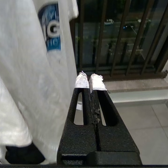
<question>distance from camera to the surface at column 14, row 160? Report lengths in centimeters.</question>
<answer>79.3 cm</answer>
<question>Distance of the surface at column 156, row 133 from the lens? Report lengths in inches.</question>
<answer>47.3 in</answer>
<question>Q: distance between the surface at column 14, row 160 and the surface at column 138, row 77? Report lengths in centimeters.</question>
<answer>103.4 cm</answer>
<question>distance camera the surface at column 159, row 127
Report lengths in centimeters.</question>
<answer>123.2 cm</answer>
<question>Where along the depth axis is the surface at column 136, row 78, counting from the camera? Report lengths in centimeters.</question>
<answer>122.9 cm</answer>
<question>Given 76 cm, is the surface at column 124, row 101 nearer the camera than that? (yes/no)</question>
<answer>No</answer>
